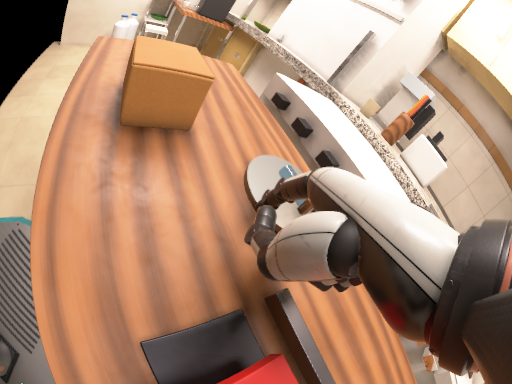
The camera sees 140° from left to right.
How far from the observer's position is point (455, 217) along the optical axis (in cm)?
98.9

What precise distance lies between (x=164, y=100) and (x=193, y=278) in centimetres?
23.5

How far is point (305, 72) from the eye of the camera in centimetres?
101.2

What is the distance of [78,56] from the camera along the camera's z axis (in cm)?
134.1

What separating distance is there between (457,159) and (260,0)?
2.914 m

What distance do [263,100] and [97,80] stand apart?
568 millimetres

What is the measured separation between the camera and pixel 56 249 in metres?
0.128

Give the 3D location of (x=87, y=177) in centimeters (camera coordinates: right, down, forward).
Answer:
(-19.4, -1.7, 18.7)

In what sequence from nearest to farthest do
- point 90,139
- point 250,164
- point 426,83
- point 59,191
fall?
point 59,191
point 90,139
point 250,164
point 426,83

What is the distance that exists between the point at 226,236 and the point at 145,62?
243 millimetres

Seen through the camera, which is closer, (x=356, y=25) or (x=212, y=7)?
(x=356, y=25)

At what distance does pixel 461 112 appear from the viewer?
88.1 centimetres

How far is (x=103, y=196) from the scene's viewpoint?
0.617ft

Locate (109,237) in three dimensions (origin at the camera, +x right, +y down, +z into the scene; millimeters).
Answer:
(-145, 45, 169)

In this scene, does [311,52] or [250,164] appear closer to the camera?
[250,164]

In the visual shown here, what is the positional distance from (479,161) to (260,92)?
1700 millimetres

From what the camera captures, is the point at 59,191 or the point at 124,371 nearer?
the point at 124,371

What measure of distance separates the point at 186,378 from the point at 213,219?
183 mm

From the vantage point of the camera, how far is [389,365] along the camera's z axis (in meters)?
0.234

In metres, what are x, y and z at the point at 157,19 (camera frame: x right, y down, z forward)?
(-1.087, -1.904, 1.576)

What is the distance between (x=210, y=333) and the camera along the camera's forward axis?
16.3cm

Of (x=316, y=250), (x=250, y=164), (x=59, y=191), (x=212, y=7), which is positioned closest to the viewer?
(x=316, y=250)

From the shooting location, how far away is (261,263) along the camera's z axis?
0.145m
